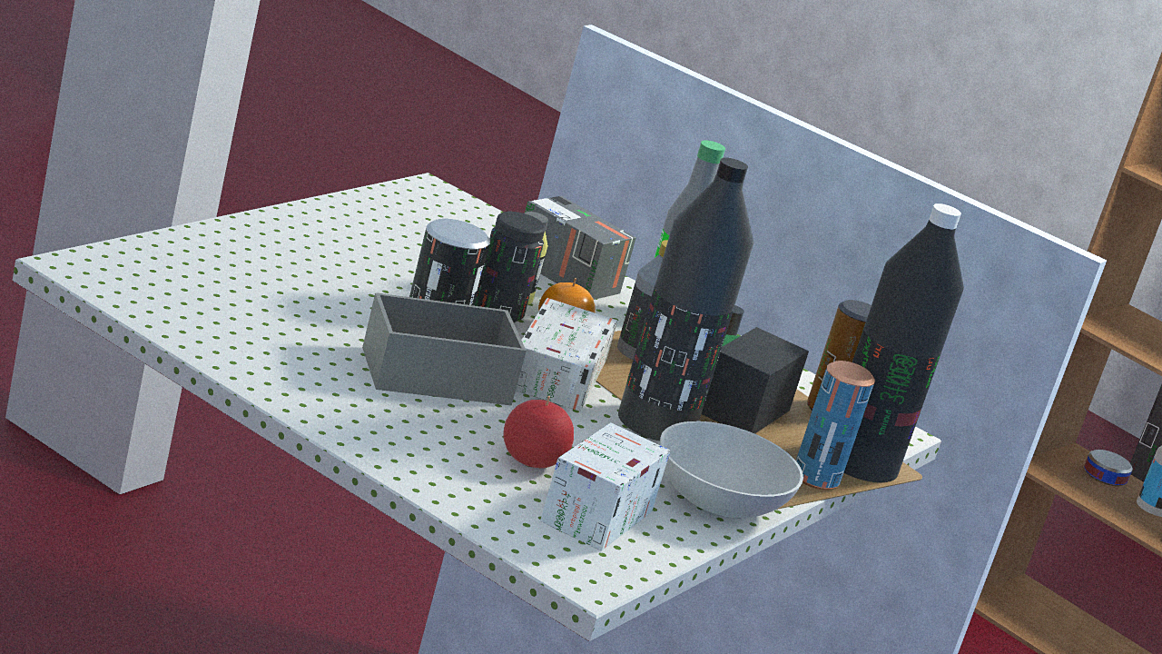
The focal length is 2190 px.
**Question:** Which lies at a shorter distance from the camera: the bottle near column 690, row 307 or pixel column 348, row 79? Tell me briefly.
**Answer:** the bottle near column 690, row 307

**Question:** Tell me the distance from the camera to the can near column 834, row 424. Tell me briefly.
**Answer:** Somewhere near 2.32 metres.

**Question:** depth of pixel column 510, row 356
Tell me briefly.
**Answer:** Maybe 2.33 metres.

